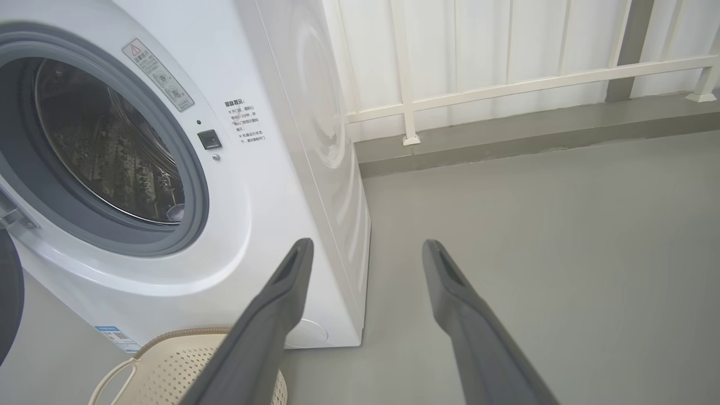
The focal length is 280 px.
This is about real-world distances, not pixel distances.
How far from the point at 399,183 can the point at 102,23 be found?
87.5 centimetres

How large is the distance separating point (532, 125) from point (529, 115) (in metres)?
0.102

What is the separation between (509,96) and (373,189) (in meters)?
0.659

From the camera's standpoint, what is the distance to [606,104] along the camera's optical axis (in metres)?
1.027

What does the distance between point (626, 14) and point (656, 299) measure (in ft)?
3.111

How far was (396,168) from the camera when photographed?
1054 mm

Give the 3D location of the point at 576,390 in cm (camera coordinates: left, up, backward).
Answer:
(-33.3, -28.4, -38.9)

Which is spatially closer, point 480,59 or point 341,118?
point 341,118

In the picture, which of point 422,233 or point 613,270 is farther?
point 422,233

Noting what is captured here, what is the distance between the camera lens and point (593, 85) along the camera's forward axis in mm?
1021

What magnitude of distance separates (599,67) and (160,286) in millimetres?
1463

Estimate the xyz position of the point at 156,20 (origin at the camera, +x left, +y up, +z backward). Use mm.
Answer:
(182, 166, -245)

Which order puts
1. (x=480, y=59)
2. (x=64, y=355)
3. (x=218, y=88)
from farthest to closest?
(x=480, y=59) → (x=64, y=355) → (x=218, y=88)

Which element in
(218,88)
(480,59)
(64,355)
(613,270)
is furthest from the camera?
(480,59)

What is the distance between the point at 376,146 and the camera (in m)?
1.124

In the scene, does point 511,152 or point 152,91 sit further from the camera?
point 511,152

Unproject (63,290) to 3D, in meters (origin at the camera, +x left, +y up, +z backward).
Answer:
(0.556, -0.172, -0.503)

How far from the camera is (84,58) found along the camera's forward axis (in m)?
0.280

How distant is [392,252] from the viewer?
2.400 feet

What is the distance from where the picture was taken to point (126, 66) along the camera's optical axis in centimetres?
28.6

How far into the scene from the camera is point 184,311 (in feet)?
1.627

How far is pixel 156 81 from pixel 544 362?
669 millimetres

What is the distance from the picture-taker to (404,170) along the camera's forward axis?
3.481ft
